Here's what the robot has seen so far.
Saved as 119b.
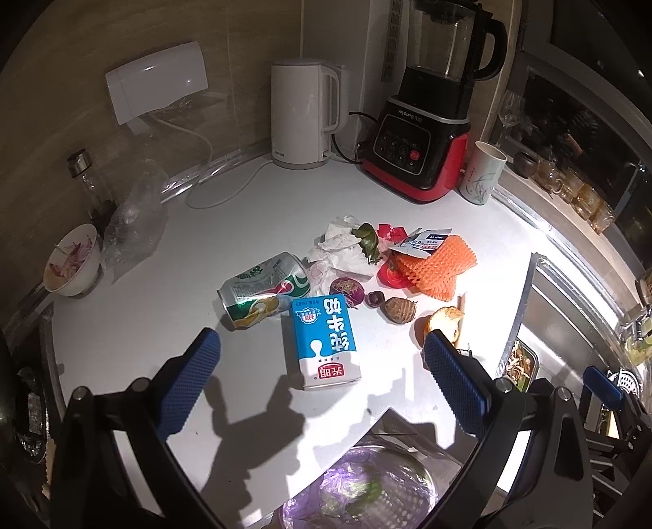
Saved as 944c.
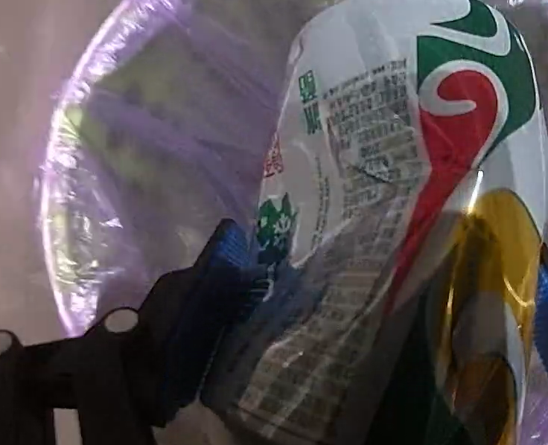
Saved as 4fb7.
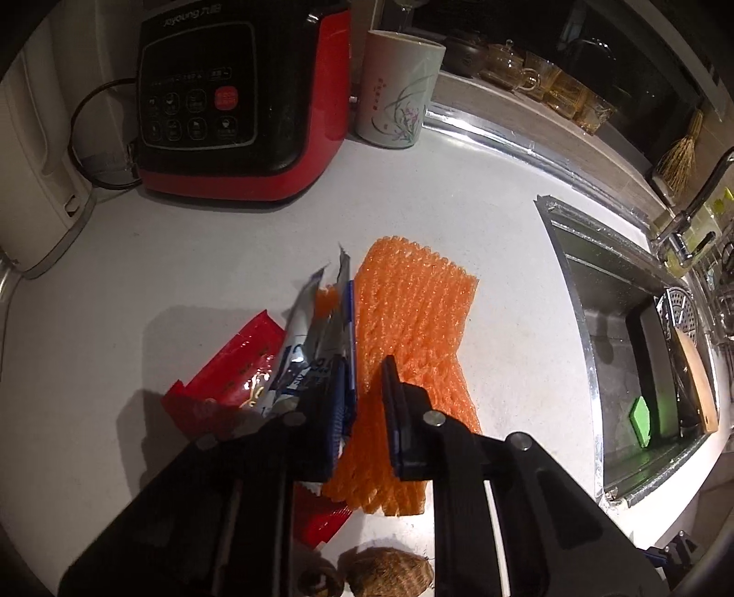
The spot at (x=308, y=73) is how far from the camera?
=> The spot at (x=308, y=73) sits about 0.148 m away.
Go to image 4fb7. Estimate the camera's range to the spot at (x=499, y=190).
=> About 0.294 m.
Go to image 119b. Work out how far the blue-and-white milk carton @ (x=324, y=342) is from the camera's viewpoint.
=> Depth: 0.264 m.
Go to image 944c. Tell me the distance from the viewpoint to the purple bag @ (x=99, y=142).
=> The depth is 0.189 m.
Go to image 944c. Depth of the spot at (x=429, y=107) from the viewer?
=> Looks like 0.072 m.
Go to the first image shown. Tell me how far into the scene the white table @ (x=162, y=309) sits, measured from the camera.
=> It's 0.321 m away.
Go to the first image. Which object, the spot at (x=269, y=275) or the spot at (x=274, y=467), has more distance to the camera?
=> The spot at (x=269, y=275) is farther.
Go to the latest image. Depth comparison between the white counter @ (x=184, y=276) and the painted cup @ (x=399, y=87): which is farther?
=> The painted cup, by depth.
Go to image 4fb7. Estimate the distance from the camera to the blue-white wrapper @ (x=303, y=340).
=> Looks like 0.151 m.
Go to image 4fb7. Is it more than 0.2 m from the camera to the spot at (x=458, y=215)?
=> Yes.
